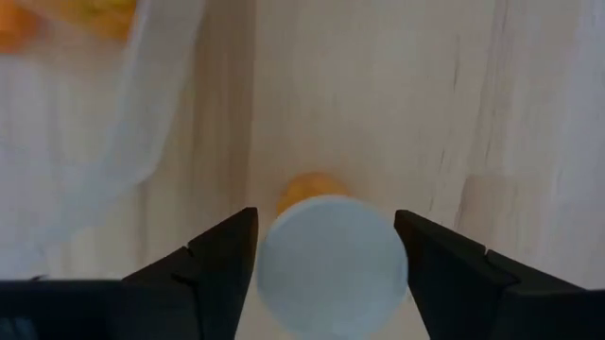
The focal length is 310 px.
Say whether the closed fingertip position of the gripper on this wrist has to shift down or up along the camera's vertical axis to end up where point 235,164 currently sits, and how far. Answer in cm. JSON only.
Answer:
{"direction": "up", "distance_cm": 2.3}

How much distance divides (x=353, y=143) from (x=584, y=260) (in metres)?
0.157

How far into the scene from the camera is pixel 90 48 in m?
0.138

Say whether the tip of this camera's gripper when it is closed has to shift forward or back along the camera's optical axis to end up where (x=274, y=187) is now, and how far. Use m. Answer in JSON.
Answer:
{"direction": "forward", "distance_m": 0.046}

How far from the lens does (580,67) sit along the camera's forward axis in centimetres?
16.1

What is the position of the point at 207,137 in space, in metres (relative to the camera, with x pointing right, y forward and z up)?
(-0.047, 0.149, 0.017)

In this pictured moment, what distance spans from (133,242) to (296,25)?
5.26 inches

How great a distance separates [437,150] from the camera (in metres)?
0.160

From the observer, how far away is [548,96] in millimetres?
162

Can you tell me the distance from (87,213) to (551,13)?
255 millimetres

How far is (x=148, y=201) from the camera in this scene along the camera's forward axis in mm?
150

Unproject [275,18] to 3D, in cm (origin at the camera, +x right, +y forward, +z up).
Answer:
(-1.4, 14.4, 7.3)

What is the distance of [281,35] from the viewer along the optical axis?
14.5cm

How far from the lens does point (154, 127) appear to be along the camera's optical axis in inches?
5.74

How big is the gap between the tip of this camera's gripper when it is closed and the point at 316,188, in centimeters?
4.8

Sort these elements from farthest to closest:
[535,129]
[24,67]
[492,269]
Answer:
[535,129] > [24,67] > [492,269]

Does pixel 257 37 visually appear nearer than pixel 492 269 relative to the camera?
No

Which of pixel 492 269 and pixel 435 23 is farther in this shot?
pixel 435 23

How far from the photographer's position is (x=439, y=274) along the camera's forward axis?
0.079m

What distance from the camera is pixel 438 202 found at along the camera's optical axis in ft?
0.539

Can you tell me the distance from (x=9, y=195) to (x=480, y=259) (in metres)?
0.195

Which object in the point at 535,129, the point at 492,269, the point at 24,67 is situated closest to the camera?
the point at 492,269

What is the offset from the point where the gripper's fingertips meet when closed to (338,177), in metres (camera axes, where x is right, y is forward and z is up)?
(0.007, 0.048, 0.017)

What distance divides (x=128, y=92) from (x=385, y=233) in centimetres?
13.1

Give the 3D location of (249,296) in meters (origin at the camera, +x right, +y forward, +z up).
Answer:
(-0.029, 0.161, -0.065)

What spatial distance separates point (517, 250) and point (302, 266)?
0.147m
